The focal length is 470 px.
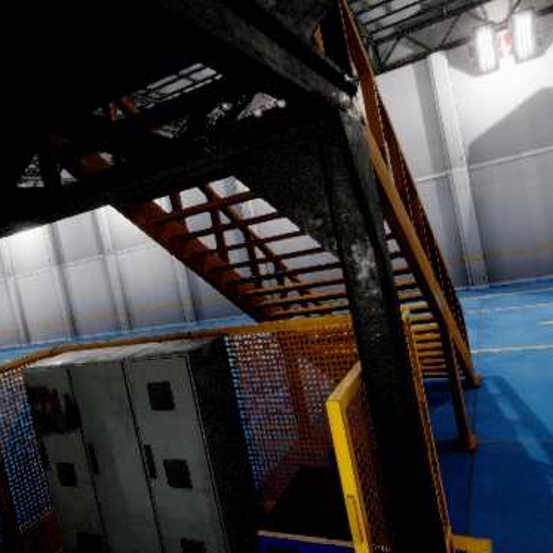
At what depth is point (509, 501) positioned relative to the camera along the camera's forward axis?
16.1 feet

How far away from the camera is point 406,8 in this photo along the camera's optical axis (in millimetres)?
14892

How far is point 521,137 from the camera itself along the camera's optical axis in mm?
15958

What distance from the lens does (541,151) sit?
15.8 m

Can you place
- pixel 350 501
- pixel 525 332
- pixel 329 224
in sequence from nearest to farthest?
pixel 350 501, pixel 329 224, pixel 525 332

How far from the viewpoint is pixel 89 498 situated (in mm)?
4481

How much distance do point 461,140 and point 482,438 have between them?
1258 cm

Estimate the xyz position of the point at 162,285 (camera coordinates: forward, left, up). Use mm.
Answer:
(22189, 5571, -426)

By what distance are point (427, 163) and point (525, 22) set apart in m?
4.72

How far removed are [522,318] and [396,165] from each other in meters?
8.78

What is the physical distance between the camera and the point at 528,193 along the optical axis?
16.1 metres

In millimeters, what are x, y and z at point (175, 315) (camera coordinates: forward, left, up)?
(22131, 4908, -1831)

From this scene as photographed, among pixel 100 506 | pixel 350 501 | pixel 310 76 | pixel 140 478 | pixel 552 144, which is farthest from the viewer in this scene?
pixel 552 144

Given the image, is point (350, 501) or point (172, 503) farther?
point (172, 503)

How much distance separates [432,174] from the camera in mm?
17075

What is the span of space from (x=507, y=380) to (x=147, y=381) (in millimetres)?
6374

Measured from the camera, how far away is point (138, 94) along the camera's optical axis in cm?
1650

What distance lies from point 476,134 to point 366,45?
4.66 metres

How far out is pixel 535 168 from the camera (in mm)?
15934

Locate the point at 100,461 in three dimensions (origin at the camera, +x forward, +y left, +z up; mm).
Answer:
(4353, 1693, -1757)

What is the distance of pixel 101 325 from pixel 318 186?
2394 centimetres

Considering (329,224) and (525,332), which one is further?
(525,332)

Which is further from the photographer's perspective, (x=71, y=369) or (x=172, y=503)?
(x=71, y=369)
